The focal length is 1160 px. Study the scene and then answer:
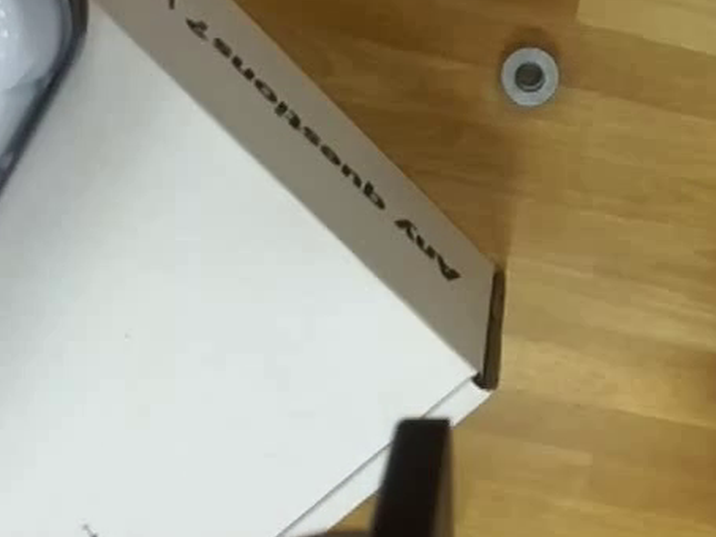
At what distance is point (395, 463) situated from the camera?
0.461 ft

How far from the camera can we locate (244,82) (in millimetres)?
455

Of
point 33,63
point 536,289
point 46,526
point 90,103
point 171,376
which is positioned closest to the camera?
point 33,63

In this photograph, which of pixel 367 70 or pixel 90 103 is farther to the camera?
pixel 367 70

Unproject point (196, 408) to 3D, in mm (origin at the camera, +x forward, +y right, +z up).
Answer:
(460, -60, -54)

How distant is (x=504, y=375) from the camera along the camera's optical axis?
561 mm

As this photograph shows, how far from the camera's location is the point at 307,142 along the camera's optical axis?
0.463 m

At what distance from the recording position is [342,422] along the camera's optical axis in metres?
0.450

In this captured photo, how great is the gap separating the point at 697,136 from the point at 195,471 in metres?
0.256

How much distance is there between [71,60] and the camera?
0.374 meters

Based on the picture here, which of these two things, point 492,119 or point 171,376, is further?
point 492,119

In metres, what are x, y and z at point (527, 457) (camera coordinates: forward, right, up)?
(0.577, 0.085, -0.096)

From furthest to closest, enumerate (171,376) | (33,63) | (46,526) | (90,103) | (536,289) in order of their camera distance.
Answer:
1. (536,289)
2. (46,526)
3. (171,376)
4. (90,103)
5. (33,63)

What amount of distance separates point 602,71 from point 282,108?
0.140 meters

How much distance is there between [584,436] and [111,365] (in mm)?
235

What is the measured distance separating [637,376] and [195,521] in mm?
217

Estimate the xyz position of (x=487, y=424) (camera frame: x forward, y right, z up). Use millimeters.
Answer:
(574, 65, -78)

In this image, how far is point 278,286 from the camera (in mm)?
432

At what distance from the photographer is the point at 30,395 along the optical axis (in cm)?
47.0

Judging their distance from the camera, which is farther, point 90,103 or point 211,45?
point 211,45

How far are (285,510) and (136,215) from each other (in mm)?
132

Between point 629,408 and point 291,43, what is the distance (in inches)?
9.22

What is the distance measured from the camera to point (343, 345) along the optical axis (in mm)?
436
